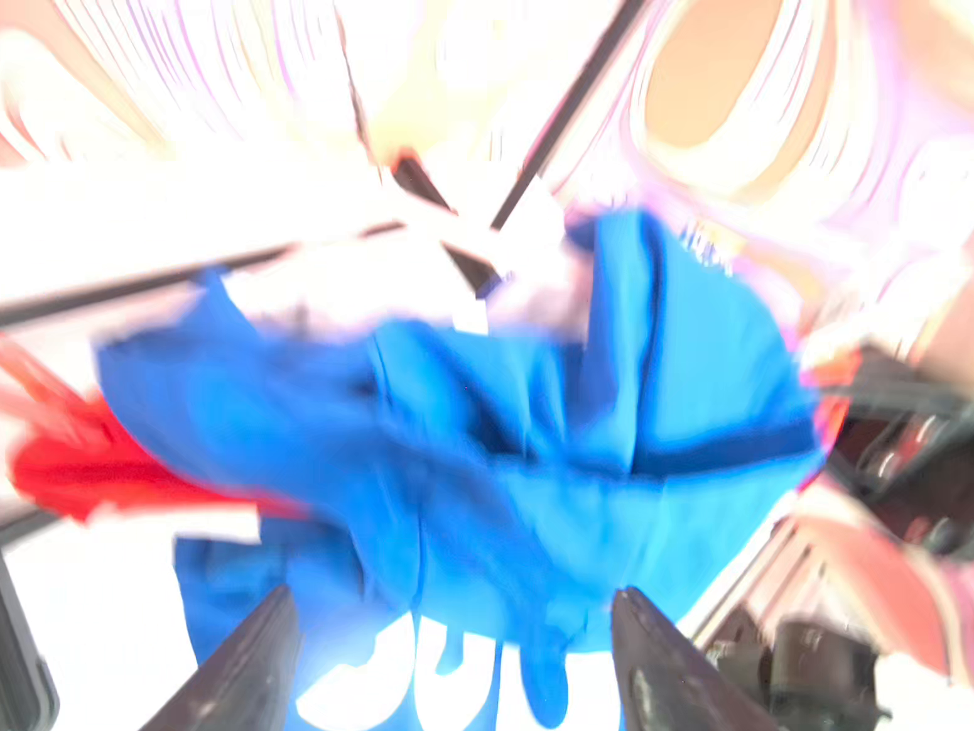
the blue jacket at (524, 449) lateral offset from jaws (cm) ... 2.6 to the right
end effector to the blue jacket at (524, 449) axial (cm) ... 5.7
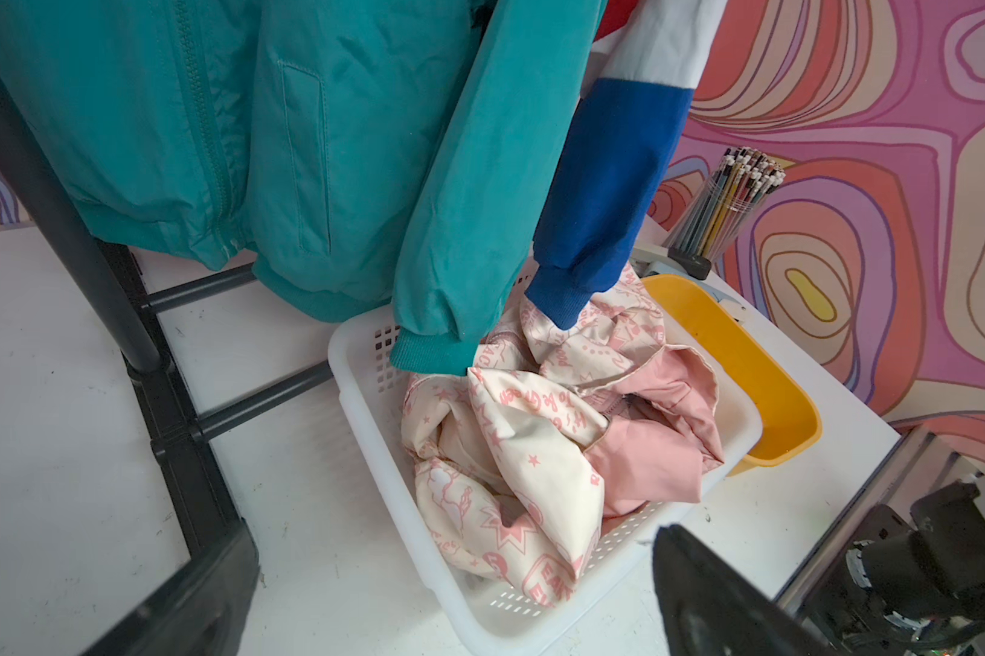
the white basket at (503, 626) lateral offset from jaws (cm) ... 3.4 to the right
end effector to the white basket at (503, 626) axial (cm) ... 7.8
